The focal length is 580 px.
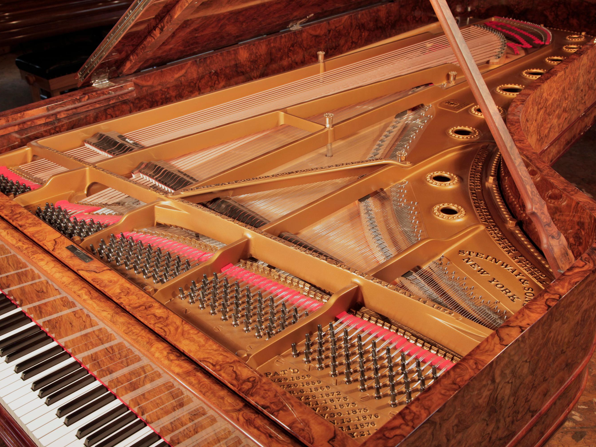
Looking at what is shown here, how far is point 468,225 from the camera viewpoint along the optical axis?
102 inches

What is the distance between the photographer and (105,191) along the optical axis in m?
2.75

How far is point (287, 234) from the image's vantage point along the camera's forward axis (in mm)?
2328

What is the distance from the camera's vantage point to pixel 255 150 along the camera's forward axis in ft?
10.4

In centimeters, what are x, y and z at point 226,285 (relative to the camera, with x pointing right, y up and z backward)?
(-24, -21, -196)

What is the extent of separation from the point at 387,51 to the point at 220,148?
5.75 ft

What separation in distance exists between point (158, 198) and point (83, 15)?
12.2ft

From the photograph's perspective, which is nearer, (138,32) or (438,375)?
(438,375)

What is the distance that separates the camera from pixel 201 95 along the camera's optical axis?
3.41 m

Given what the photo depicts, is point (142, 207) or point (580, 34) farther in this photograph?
point (580, 34)

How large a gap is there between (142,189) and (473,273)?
4.54 feet

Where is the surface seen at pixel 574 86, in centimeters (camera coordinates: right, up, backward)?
(174, 86, -363)

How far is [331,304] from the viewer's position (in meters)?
1.79

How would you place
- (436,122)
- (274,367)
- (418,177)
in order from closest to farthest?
1. (274,367)
2. (418,177)
3. (436,122)

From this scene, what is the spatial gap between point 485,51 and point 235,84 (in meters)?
1.89

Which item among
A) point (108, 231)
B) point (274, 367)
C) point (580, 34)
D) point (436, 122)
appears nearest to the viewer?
point (274, 367)

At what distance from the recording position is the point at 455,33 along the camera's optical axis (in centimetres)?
212

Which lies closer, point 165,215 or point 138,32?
point 165,215

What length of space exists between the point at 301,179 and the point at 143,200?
735 millimetres

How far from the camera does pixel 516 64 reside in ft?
13.6

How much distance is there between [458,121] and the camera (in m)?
3.51

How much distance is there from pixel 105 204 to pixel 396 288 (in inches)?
57.8

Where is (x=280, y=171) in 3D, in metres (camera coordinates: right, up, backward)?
(-0.09, 0.27, -3.00)
